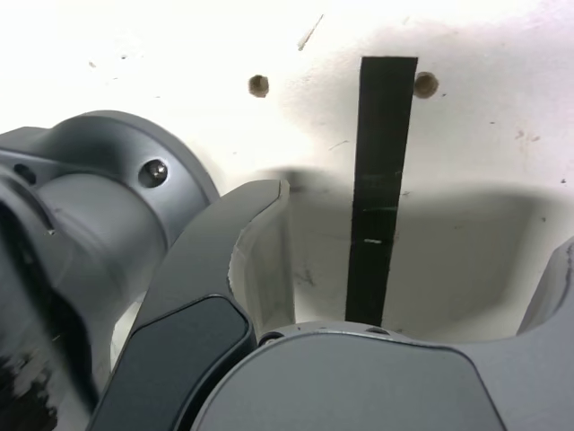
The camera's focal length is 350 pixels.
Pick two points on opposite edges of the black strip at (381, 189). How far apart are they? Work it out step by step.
Actual size: about 2.0 cm
Edges: (354, 186), (399, 192)
Apparent size = sqrt((399 - 354)^2 + (192 - 186)^2) = 45 px
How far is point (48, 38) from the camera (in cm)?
15.4
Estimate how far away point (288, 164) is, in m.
0.158
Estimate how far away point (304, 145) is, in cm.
15.2
